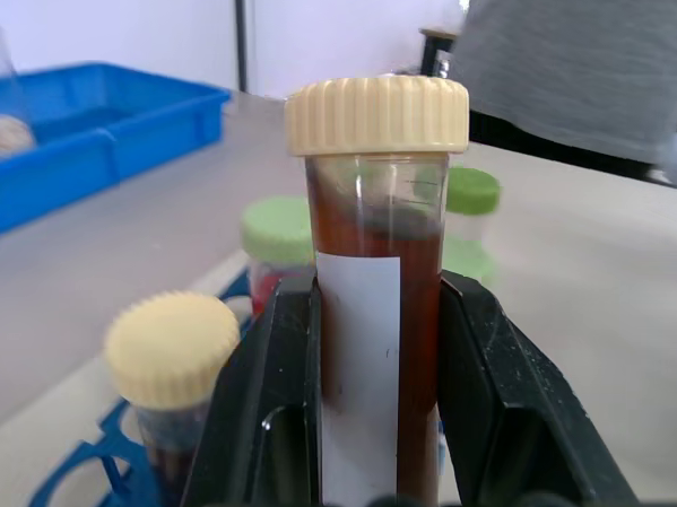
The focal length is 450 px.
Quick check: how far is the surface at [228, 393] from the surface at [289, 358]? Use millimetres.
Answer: about 10 millimetres
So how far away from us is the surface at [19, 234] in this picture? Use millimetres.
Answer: about 376 millimetres
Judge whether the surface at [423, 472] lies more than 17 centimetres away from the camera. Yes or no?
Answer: no
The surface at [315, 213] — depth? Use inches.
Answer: about 3 inches
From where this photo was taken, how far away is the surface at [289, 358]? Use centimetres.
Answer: about 6 centimetres
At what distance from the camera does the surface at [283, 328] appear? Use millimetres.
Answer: about 71 millimetres
